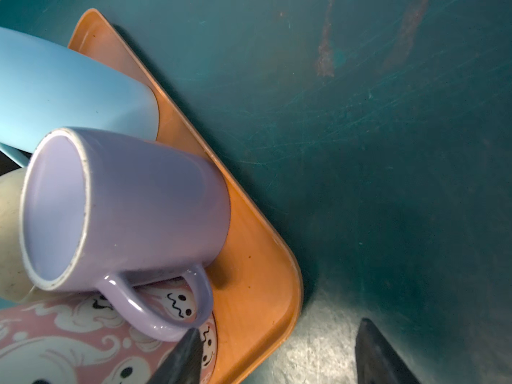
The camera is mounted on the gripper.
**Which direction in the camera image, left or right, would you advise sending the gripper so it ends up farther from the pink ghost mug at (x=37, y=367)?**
Right

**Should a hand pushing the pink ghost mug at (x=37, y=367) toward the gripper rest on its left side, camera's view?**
Yes

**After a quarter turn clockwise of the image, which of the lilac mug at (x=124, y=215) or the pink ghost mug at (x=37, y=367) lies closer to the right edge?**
The lilac mug

